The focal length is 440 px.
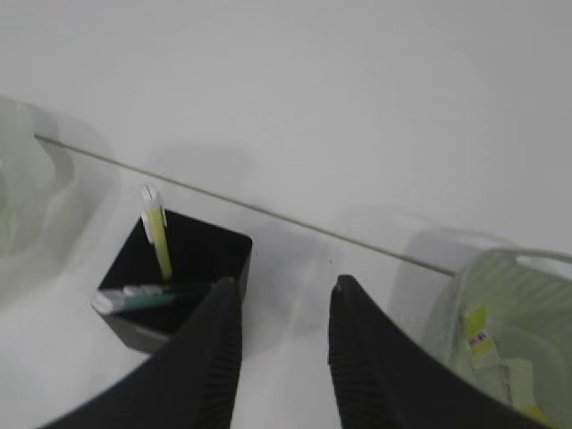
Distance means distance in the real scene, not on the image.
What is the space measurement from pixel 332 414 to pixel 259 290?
0.11 meters

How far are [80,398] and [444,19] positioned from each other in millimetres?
586

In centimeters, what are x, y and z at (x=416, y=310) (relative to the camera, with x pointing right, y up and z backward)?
(10.8, -9.6, -37.2)

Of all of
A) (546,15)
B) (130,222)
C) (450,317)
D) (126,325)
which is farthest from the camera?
(546,15)

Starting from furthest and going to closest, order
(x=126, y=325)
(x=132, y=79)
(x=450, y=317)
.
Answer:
(x=132, y=79) > (x=450, y=317) > (x=126, y=325)

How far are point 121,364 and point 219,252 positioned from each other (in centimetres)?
12.9

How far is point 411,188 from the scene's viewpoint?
1.442ft

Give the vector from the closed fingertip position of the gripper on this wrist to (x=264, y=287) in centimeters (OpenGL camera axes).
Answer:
(-1.9, -5.0, -24.8)

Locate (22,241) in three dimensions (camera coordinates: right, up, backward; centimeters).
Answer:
(-22.2, -3.7, -37.0)

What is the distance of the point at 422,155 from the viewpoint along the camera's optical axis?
1.518ft

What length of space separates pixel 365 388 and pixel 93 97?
458 mm

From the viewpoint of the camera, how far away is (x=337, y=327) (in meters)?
0.11

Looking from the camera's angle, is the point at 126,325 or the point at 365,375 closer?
the point at 365,375

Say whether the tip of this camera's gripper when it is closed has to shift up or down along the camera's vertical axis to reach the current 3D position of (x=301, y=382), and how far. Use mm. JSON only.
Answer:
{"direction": "down", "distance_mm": 114}

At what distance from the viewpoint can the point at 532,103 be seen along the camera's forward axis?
51.6 cm

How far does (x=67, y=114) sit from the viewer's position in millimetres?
445

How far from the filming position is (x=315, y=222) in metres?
0.41

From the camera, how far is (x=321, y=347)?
348 mm

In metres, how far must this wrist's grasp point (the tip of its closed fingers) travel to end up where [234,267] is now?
0.16

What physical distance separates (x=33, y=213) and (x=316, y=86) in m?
0.31

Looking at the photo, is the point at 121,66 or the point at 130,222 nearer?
the point at 130,222

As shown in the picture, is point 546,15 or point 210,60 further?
point 546,15

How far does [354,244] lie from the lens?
399mm

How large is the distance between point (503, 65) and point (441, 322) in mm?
385

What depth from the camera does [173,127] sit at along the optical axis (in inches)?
17.69

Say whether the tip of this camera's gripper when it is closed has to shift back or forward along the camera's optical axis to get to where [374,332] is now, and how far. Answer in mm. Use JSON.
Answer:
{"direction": "back", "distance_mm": 34}

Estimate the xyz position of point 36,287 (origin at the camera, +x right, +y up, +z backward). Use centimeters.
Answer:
(-20.0, -7.1, -35.2)
